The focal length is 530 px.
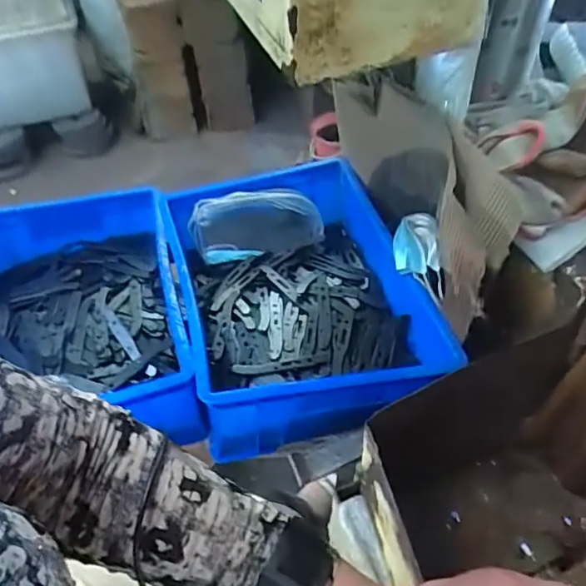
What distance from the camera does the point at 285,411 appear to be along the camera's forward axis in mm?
590

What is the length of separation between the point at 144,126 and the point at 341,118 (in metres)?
1.64

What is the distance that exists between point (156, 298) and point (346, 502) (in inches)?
15.79

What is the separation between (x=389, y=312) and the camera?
2.361 ft

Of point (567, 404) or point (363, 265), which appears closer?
point (567, 404)

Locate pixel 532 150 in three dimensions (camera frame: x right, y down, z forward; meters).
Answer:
(0.249, -0.148, 0.550)

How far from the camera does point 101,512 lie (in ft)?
1.00

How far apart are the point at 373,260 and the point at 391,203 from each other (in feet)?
0.30

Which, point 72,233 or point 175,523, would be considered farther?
point 72,233

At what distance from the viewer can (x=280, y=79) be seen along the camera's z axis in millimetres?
1894

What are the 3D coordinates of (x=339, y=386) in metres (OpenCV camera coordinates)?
(0.050, 0.101, 0.569)

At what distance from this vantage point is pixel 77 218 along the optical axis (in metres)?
0.84

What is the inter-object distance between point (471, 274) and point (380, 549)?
27.7 cm

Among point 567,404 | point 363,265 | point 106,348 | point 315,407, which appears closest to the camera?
point 567,404

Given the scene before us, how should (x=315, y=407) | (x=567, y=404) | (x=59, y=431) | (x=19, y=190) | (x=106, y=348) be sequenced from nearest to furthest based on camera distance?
(x=59, y=431) → (x=567, y=404) → (x=315, y=407) → (x=106, y=348) → (x=19, y=190)

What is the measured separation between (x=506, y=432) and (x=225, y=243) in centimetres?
46.2

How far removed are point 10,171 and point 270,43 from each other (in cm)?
188.5

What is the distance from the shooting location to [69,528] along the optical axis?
310 mm

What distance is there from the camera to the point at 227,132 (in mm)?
2031

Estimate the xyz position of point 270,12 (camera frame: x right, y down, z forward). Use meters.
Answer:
(-0.019, -0.240, 0.454)

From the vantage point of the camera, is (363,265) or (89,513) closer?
(89,513)

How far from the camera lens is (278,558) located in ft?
1.03

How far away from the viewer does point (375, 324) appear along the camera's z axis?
723 millimetres
